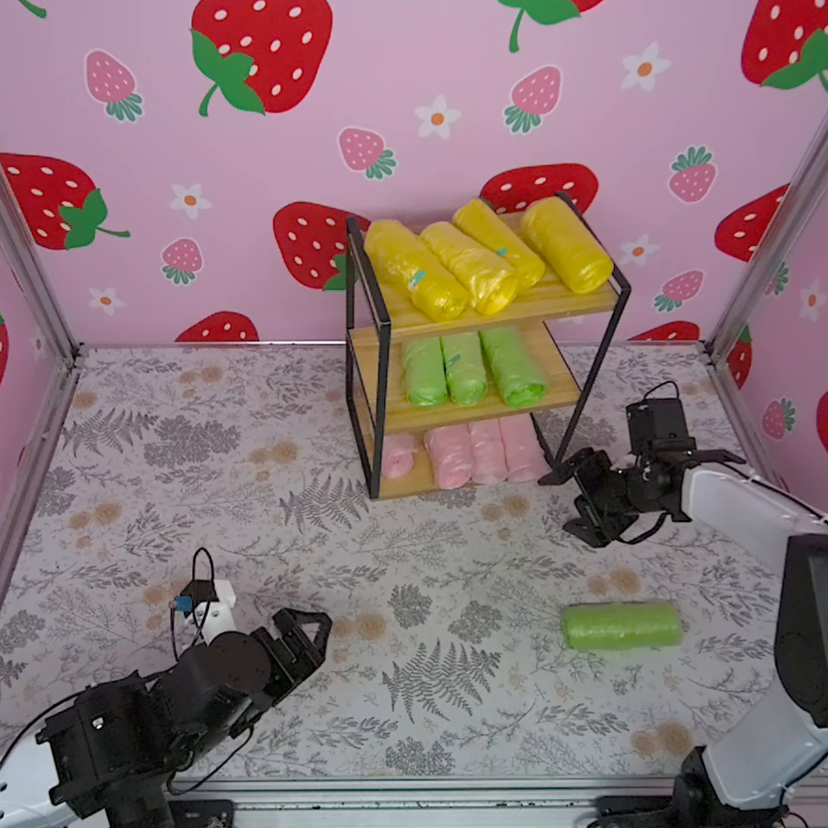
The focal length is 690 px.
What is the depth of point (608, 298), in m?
0.803
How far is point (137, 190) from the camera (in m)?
1.031
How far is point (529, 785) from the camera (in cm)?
79.5
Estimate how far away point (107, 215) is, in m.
1.068
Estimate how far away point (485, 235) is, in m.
0.821
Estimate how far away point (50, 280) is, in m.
1.146
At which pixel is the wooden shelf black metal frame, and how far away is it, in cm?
(476, 402), 91.4 cm
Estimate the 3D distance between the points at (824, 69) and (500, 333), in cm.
53.5
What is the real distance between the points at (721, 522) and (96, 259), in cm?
97.0
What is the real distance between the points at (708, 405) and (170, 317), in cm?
93.8
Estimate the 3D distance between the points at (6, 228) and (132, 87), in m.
0.301
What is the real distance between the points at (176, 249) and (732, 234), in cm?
90.0
